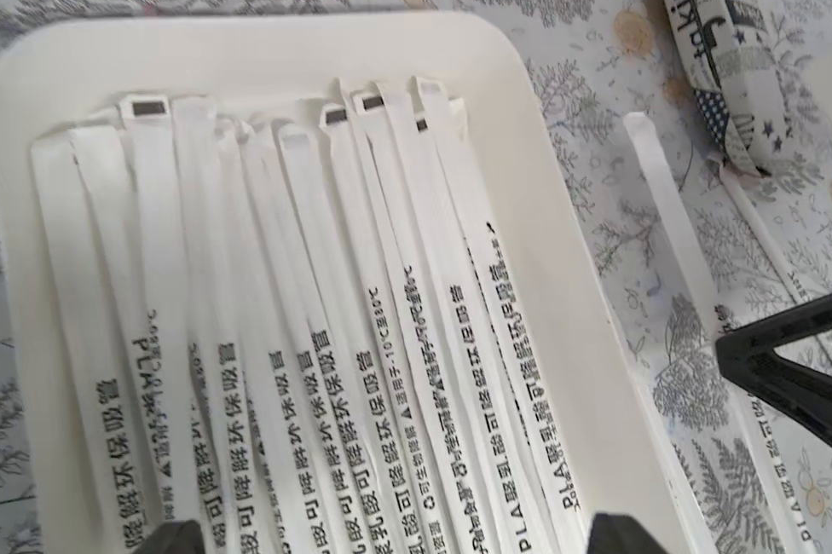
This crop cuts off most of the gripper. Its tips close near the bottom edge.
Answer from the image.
Q: Determine if the shallow white tray near (249,61) is positioned left of the end effector.
A: yes
Q: If I want the jaws centered on the shallow white tray near (249,61) vertically in the wrist view, how far up or down do I go? In cm, please. Answer in a sentence.
A: In the wrist view, the vertical jog that puts the tool tip in line with the shallow white tray near (249,61) is 4.1 cm up.
Q: In the approach direction, what's the distance between the fingertips and the shallow white tray near (249,61)? In cm, please. Answer in a sentence.
A: The forward offset of the shallow white tray near (249,61) from the gripper's fingertips along the approach axis is 14.6 cm.
